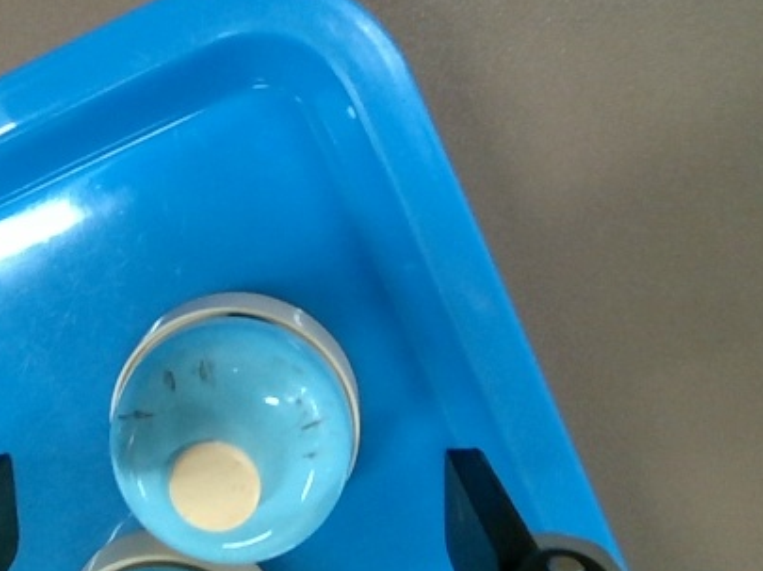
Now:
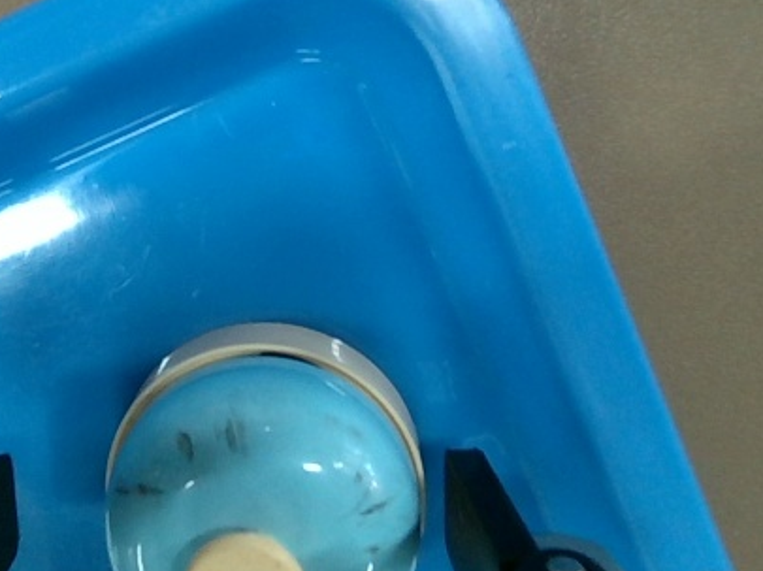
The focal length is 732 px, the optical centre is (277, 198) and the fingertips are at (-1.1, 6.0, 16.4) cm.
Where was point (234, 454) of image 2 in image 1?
[206, 385]
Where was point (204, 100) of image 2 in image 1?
[183, 118]
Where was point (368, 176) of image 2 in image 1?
[309, 176]
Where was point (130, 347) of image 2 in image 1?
[129, 312]
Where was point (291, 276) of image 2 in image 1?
[253, 255]
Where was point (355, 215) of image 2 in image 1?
[301, 207]
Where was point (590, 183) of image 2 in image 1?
[483, 178]
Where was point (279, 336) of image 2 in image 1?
[242, 301]
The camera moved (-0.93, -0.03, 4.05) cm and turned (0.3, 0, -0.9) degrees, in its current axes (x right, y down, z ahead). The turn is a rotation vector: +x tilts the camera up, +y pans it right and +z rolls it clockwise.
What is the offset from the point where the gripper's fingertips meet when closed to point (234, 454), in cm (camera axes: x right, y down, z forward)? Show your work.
In image 1: (206, 385)
Lens distortion: small
With the camera's turn undone = (206, 385) rotated by (-0.3, 0, 0.9) degrees = (203, 388)
Disparity in y = 388 - 454 = -66 px
Pixels from centre = 388 - 198 = 190 px
Depth = (focal length * move down - pixels from centre * move ahead) / disparity = (732 * (-0.03) - 190 * 4.05) / (-66) = (-21.96 - 769.5) / (-66) = -791.46 / (-66) = 12.0 cm
Right of the camera = (x - centre x) * depth / focal length = (234 - 277) * 12.0 / 732 = -0.7 cm
Down from the camera = (y - centre y) * depth / focal length = (454 - 198) * 12.0 / 732 = 4.2 cm
Offset = (right, down, depth) - fingertips = (-0.7, 4.2, 12.0) - (-1.1, 6.0, 16.4) = (0.4, -1.8, -4.4) cm
Between the fingers? no
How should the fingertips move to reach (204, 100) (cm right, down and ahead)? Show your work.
In image 1: (183, 118)
Lens distortion: small
With the camera's turn undone = (183, 118) rotated by (-0.3, 0, 0.9) degrees = (184, 120)
Disparity in x = 184 - 204 = -20 px
Pixels from centre = 184 - 277 = -93 px
Depth = (focal length * move right - pixels from centre * move ahead) / disparity = (732 * (-0.93) - (-93) * 4.05) / (-20) = (-680.76 - (-376.65)) / (-20) = -304.11 / (-20) = 15.2 cm
Right of the camera = (x - centre x) * depth / focal length = (204 - 277) * 15.2 / 732 = -1.5 cm
Down from the camera = (y - centre y) * depth / focal length = (100 - 198) * 15.2 / 732 = -2.0 cm
Offset = (right, down, depth) - fingertips = (-1.5, -2.0, 15.2) - (-1.1, 6.0, 16.4) = (-0.4, -8.0, -1.2) cm
Between the fingers? no
